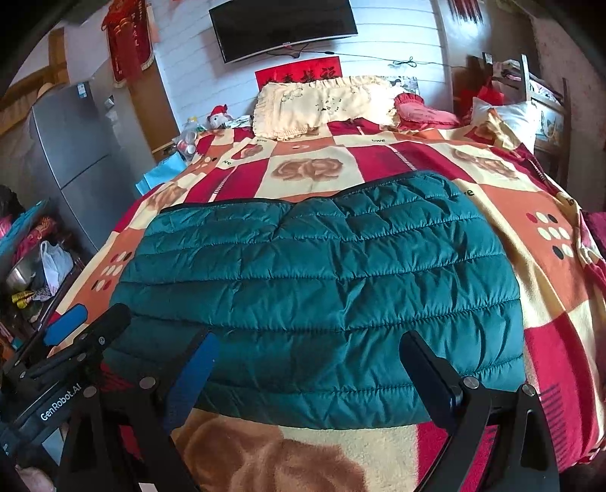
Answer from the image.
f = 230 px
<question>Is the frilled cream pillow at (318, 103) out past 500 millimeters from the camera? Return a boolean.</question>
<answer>true</answer>
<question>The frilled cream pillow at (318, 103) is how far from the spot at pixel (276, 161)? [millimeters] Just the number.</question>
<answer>592</answer>
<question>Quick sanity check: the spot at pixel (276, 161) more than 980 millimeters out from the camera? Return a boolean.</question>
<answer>false</answer>
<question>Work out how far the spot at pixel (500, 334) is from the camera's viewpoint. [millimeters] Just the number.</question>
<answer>124</answer>
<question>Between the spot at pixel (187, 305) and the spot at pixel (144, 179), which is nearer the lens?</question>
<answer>spot at pixel (187, 305)</answer>
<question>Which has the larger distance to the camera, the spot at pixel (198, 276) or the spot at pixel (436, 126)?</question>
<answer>spot at pixel (436, 126)</answer>
